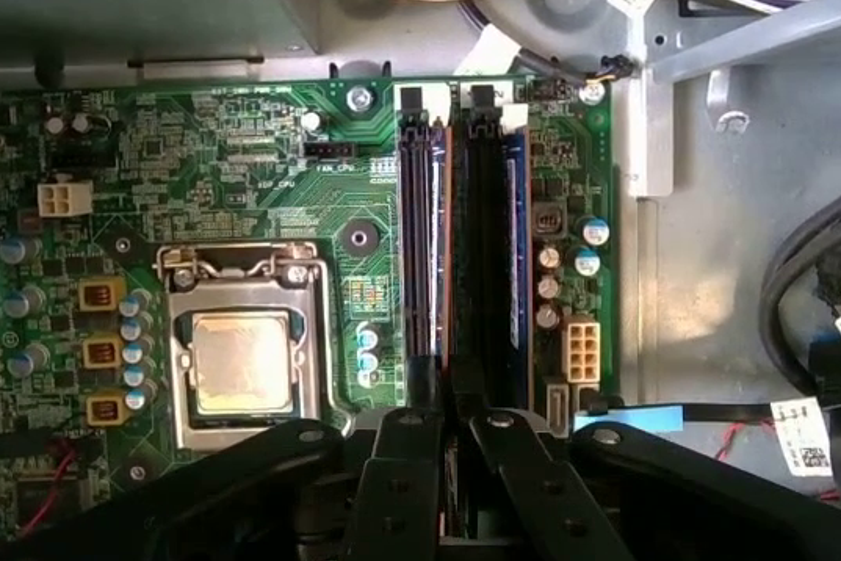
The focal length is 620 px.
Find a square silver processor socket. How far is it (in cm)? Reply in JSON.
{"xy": [240, 348], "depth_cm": 19.3}
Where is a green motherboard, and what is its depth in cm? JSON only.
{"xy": [149, 275], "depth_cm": 19.5}
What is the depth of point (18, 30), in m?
0.152
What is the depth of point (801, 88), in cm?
20.9
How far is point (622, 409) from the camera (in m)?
0.192
